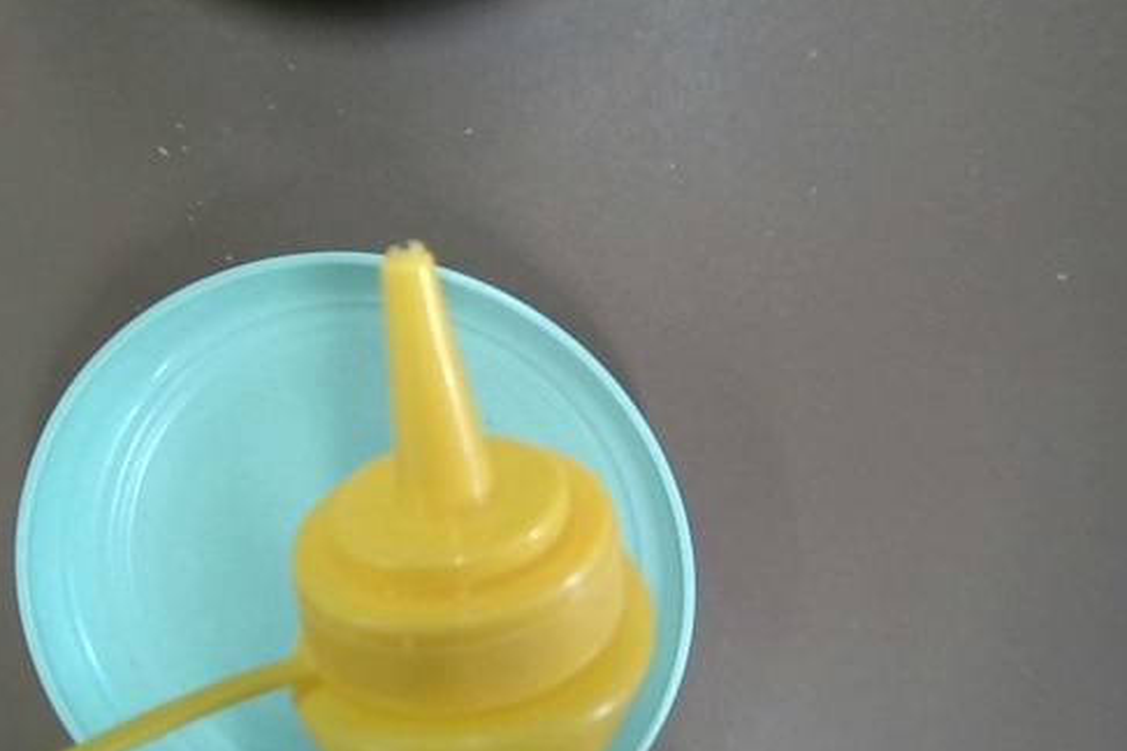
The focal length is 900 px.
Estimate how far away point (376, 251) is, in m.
0.27
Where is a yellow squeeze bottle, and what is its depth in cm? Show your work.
Position in the image: (474, 645)
Edges: (295, 584), (633, 690)
Size in pixels = √((633 - 295)² + (690 - 584)²) = 354 px
Physical size ≈ 4.1 cm
Depth = focal length · physical size / size in pixels = 900 · 4.1 / 354 = 10.4 cm
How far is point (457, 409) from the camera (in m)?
0.10
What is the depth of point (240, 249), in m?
0.27
